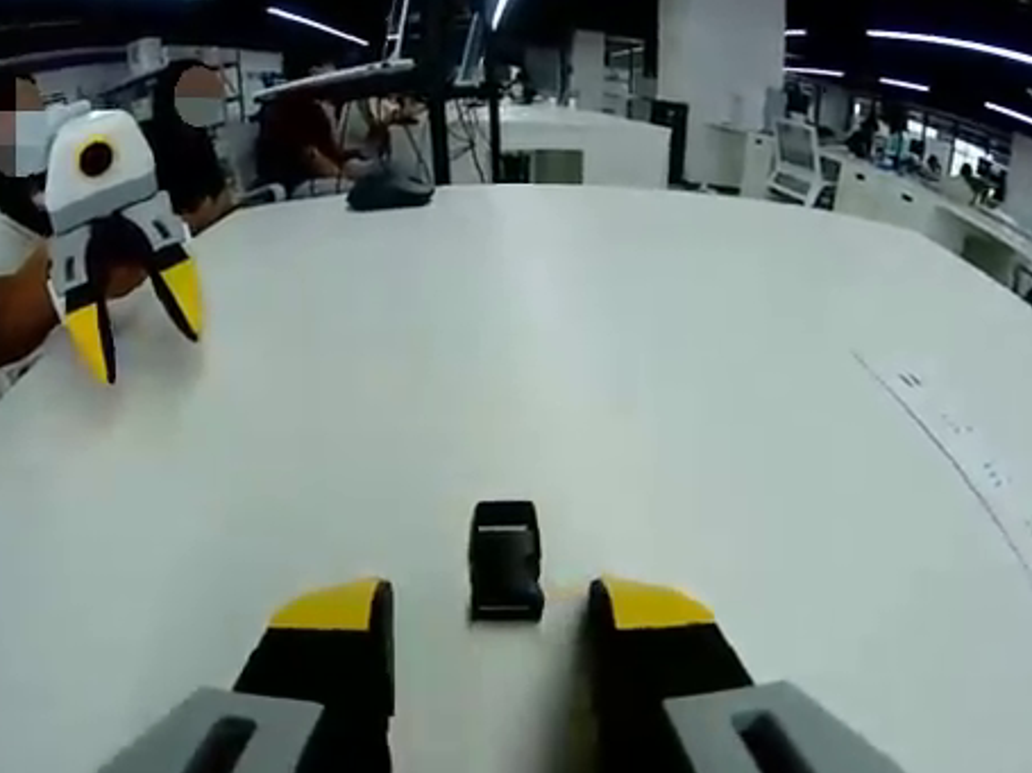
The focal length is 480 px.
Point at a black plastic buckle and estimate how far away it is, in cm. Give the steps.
Location: (504, 561)
Opposite edges: (470, 563), (541, 560)
Apparent size = sqrt((541 - 470)**2 + (563 - 560)**2) = 71 px
True size ~ 1.9 cm
Distance = focal length * true size / apparent size = 480 * 1.9 / 71 = 12.8 cm
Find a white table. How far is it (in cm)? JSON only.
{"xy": [724, 384], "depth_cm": 20.7}
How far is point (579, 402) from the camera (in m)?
0.199
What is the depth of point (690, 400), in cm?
19.8
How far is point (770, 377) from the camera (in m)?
0.210
